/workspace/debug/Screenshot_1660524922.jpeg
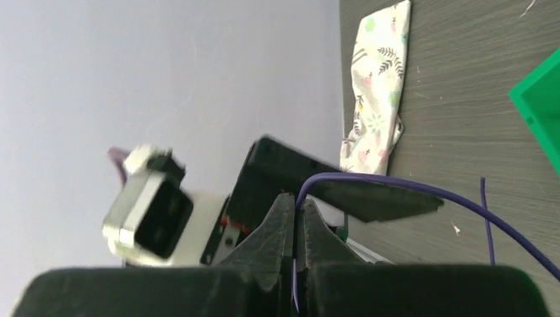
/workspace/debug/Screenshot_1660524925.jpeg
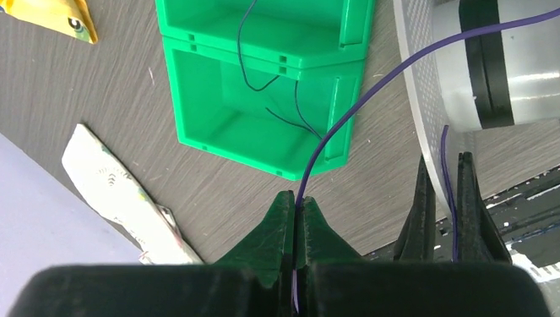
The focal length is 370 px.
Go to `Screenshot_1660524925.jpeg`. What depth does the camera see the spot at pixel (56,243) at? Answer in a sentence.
The scene depth at the spot at pixel (56,243) is 80.1 cm.
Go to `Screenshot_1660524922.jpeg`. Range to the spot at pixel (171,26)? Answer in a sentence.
Relative to the camera, the spot at pixel (171,26) sits at a depth of 75.1 cm.
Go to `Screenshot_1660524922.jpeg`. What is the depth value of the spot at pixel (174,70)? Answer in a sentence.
The range from the camera to the spot at pixel (174,70) is 76.0 cm.
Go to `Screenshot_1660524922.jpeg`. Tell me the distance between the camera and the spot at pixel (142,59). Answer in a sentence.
The spot at pixel (142,59) has a depth from the camera of 73.9 cm.
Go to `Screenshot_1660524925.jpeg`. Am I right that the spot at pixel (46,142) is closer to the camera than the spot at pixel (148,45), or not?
no
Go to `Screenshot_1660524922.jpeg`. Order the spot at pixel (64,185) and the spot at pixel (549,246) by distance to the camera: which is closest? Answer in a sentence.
Between the spot at pixel (64,185) and the spot at pixel (549,246), the one closer to the camera is the spot at pixel (549,246).
